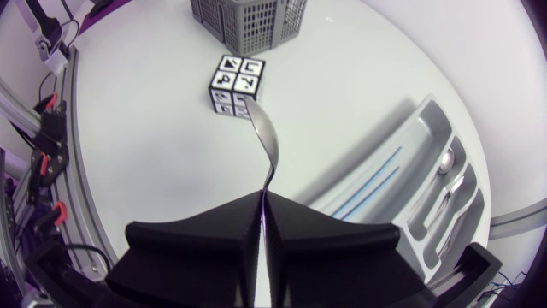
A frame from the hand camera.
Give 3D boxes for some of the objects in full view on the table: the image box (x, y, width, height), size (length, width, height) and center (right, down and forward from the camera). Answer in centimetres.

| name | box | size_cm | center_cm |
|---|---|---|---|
| black and white cube | [209, 56, 56, 63] | [6.4, 5.9, 6.0] | [-4.6, -8.5, 25.0] |

